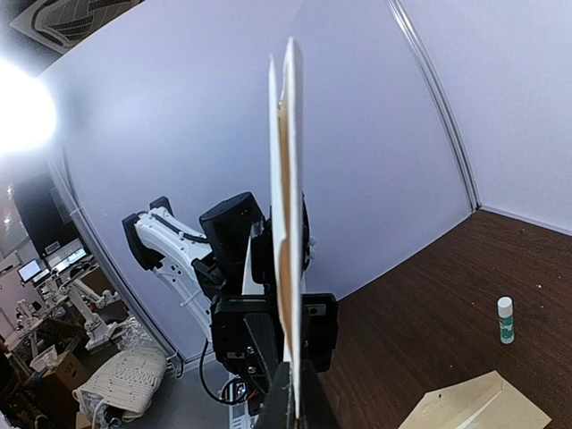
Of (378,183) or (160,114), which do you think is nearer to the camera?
(160,114)

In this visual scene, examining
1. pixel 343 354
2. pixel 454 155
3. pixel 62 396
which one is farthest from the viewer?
pixel 62 396

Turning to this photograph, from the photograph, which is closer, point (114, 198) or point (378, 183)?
point (114, 198)

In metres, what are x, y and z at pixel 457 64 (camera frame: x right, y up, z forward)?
(0.431, 0.381, 0.638)

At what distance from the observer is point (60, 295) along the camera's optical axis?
307.4cm

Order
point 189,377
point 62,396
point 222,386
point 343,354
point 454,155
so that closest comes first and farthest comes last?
1. point 343,354
2. point 222,386
3. point 189,377
4. point 454,155
5. point 62,396

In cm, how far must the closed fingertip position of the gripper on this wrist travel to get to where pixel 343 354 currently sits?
54.2

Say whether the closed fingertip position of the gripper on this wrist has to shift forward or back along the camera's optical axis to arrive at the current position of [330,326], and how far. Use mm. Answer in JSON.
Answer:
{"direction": "forward", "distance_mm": 146}

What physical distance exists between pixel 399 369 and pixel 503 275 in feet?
0.97

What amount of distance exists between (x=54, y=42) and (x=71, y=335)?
3.32m

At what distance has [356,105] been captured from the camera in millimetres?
730

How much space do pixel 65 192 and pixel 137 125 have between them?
26.0cm

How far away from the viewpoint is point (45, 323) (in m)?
2.63

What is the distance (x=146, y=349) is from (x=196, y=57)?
812mm

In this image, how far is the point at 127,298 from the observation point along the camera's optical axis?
0.70 meters

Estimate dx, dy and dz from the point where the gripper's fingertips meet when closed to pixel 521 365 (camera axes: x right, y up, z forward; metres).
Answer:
(0.350, -0.179, 0.234)

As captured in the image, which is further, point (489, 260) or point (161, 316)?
point (161, 316)

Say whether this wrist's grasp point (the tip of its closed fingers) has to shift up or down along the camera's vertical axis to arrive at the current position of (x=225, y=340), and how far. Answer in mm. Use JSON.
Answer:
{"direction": "down", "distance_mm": 45}

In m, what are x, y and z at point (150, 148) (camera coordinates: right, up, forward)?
(-0.330, 0.150, 0.656)

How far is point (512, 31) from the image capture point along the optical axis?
0.42 metres

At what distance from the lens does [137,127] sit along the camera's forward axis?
25.21 inches

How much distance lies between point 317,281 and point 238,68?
1.889ft

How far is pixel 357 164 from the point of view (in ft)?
2.48

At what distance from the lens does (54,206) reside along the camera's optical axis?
2.233 ft

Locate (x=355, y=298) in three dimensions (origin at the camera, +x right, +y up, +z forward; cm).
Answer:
(16.3, -21.5, 72.9)

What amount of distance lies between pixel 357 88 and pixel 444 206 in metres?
0.43

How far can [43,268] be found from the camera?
301.3cm
